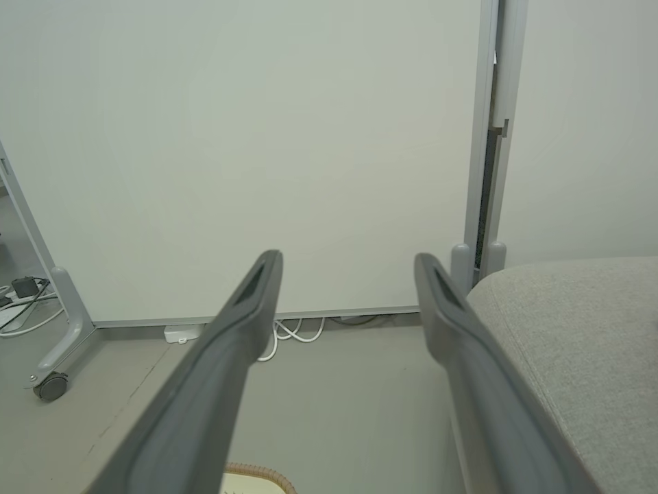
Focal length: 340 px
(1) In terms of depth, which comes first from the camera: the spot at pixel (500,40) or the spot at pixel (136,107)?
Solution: the spot at pixel (500,40)
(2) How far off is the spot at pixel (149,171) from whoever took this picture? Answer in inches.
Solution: 28.0 inches
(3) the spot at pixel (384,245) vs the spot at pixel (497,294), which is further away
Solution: the spot at pixel (384,245)
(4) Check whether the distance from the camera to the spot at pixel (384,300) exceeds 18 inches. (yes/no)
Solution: yes
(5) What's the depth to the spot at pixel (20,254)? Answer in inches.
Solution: 65.4 inches
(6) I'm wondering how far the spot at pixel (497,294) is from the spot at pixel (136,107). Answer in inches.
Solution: 28.0 inches
